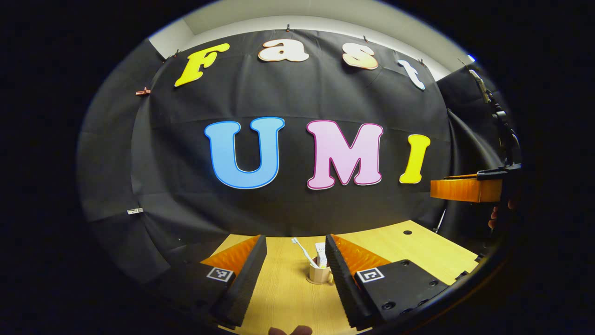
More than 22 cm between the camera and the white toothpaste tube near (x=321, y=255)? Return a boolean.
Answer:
true
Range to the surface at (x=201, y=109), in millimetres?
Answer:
about 505 mm
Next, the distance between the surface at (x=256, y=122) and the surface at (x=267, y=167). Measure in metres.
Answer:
about 0.210 m
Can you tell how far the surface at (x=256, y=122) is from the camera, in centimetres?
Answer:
about 54.0 cm
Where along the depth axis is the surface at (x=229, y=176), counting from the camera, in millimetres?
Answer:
about 573 mm
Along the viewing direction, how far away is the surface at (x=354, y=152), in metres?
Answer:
about 0.598 m
